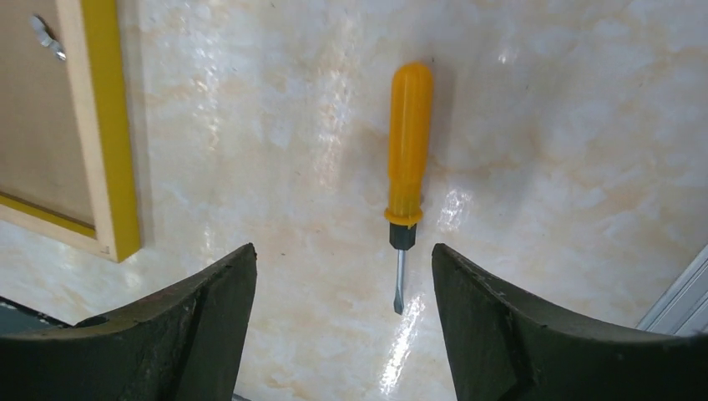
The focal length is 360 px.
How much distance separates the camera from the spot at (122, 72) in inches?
7.9 inches
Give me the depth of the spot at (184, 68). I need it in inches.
7.5 inches
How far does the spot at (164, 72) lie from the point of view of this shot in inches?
7.7 inches
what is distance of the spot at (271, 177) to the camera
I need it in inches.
8.1 inches
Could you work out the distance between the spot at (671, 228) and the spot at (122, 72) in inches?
11.4 inches
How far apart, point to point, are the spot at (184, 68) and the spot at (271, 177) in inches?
2.9 inches
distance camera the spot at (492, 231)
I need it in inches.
7.3 inches
